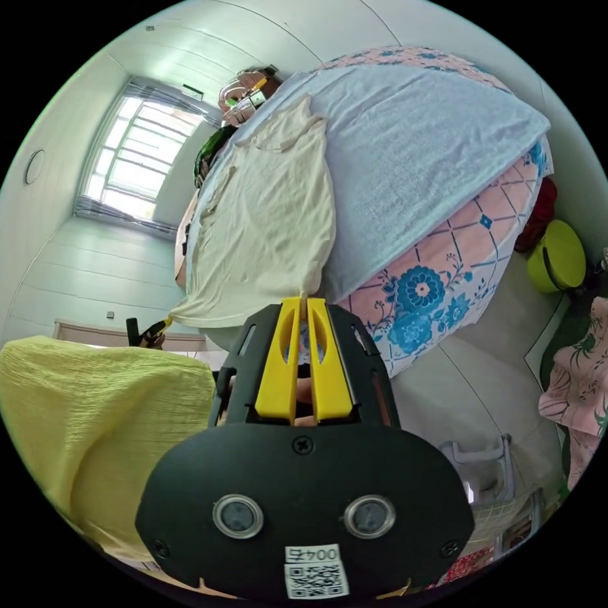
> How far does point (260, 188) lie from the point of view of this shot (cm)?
47.7 cm
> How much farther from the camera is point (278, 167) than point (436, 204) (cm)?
24.5 cm
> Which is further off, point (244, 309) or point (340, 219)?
point (244, 309)
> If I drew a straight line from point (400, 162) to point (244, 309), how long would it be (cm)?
44.6 cm
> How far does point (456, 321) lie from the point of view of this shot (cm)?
20.3 cm
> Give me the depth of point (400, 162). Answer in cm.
22.8 cm
